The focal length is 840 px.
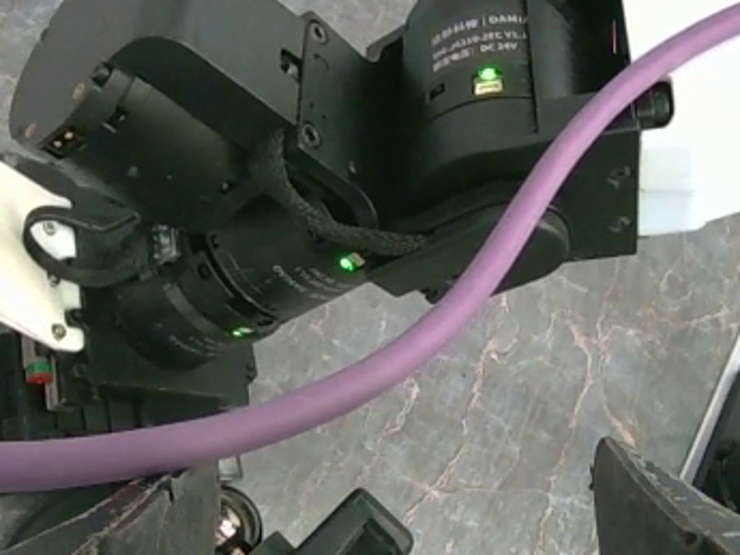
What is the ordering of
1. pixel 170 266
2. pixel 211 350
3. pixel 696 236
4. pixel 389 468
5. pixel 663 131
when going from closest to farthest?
pixel 663 131 → pixel 170 266 → pixel 211 350 → pixel 389 468 → pixel 696 236

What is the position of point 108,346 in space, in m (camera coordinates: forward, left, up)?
(0.292, 0.089, -0.024)

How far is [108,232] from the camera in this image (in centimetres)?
28.9

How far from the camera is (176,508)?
0.123 m

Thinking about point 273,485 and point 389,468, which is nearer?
point 273,485

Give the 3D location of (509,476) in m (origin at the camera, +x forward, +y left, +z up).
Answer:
(0.492, -0.084, -0.120)

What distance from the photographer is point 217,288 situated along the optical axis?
0.893ft

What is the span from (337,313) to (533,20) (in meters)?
0.296

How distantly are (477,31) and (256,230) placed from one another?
8.4cm

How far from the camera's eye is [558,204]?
0.716 ft

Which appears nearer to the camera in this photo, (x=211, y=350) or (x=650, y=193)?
(x=650, y=193)

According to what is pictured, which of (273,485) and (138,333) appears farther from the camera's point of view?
(273,485)

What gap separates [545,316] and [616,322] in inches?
2.43

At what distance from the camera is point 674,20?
212 mm

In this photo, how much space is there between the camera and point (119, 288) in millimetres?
291

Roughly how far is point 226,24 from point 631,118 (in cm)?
10.1

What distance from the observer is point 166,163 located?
0.734ft

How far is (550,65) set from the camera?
21.1 cm

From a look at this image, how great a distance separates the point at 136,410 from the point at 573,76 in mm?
197

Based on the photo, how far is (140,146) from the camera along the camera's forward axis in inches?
8.59

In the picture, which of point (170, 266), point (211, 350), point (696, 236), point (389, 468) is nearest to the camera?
point (170, 266)

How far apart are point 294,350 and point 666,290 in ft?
1.003

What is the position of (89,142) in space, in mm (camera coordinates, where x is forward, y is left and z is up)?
(213, 69, 33)
